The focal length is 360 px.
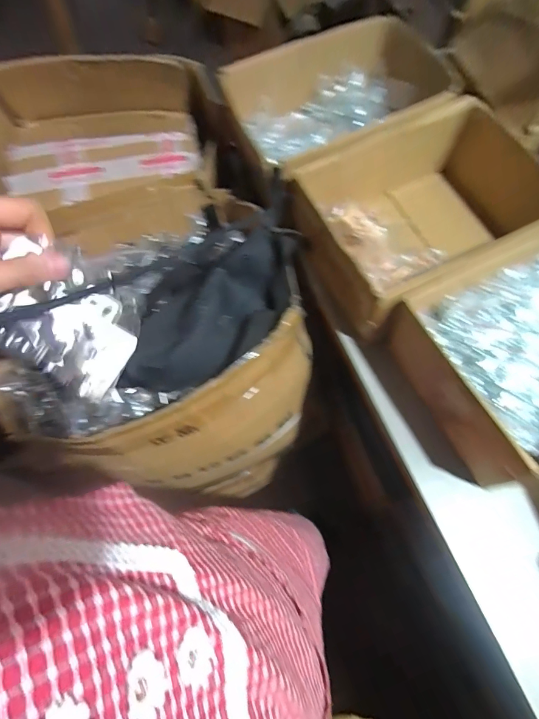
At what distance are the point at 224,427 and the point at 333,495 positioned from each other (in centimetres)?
52.5

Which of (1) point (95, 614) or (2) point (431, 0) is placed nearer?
(1) point (95, 614)

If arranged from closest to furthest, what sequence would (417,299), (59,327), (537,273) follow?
(59,327) < (417,299) < (537,273)

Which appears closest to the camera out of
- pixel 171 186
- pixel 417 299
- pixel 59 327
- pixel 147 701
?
pixel 147 701

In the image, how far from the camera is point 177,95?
799 millimetres

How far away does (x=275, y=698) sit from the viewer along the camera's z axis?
235mm

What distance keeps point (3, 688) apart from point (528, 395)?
508mm

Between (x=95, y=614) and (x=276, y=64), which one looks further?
(x=276, y=64)

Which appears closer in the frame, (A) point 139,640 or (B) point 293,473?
(A) point 139,640

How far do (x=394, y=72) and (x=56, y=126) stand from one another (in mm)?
689

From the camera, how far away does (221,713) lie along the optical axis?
0.200 meters

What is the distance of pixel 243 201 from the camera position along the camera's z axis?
0.655 metres

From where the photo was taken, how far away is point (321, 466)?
96.7cm

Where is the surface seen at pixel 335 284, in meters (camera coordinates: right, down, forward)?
(0.108, -0.119, 0.587)

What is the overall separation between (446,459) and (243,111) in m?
0.697

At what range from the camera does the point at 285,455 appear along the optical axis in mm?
990

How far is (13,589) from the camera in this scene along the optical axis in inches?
6.09

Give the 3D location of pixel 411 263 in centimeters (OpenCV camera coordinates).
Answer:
(21.7, -14.3, 54.4)

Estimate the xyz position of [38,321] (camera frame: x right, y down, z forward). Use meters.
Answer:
(-0.183, -0.028, 0.300)

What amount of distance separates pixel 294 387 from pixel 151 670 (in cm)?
49.1

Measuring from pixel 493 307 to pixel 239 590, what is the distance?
0.437 m

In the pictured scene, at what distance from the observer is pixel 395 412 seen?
1.688 feet

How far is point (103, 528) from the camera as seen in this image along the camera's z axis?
22.9cm
